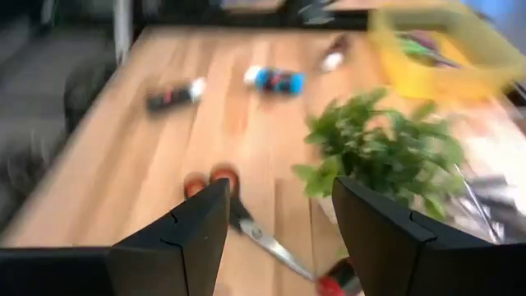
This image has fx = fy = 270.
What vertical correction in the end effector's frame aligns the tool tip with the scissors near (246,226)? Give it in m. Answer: 0.148 m down
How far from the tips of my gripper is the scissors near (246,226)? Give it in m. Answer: 0.229 m
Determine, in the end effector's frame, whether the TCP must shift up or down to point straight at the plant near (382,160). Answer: down
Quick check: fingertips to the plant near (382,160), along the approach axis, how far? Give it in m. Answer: 0.115 m
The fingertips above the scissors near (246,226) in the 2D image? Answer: yes
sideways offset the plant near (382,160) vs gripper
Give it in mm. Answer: 93 mm right
